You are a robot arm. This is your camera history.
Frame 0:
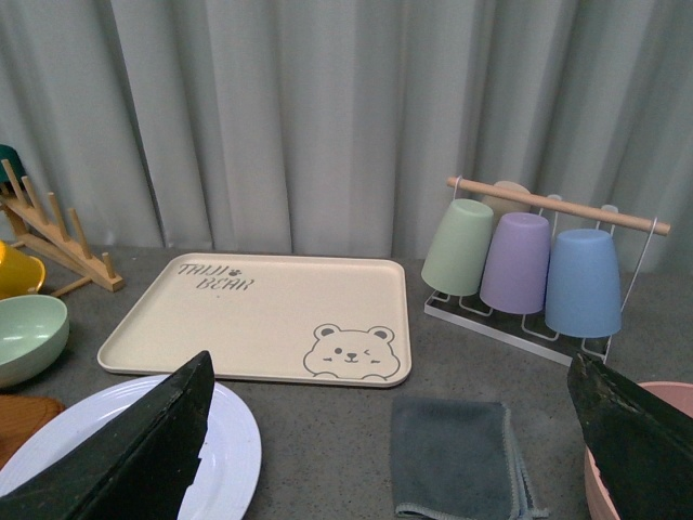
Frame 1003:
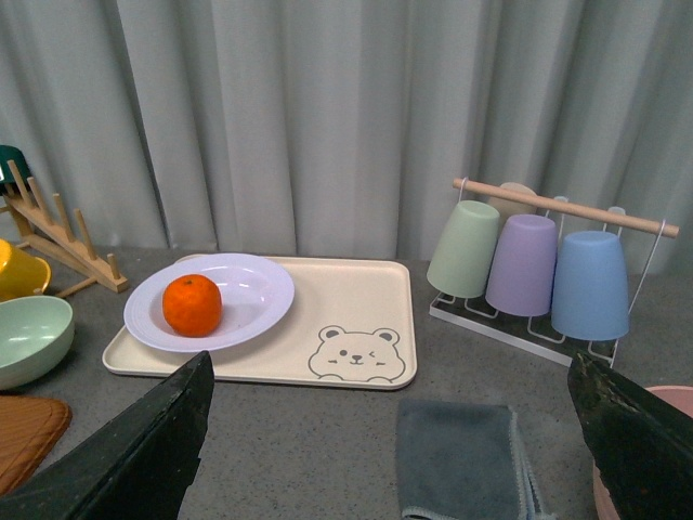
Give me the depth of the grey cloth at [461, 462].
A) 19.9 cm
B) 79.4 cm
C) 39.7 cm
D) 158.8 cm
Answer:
C) 39.7 cm
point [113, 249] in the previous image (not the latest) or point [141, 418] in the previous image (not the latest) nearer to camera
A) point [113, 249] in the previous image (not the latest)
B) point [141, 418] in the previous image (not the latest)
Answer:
B) point [141, 418] in the previous image (not the latest)
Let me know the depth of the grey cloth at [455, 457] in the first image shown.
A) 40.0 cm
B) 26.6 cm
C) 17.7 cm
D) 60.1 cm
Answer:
A) 40.0 cm
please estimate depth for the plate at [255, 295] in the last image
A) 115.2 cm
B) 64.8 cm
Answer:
B) 64.8 cm
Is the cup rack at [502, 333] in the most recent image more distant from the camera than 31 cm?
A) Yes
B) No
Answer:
A) Yes
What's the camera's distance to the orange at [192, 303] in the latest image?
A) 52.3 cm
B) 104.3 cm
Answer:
A) 52.3 cm
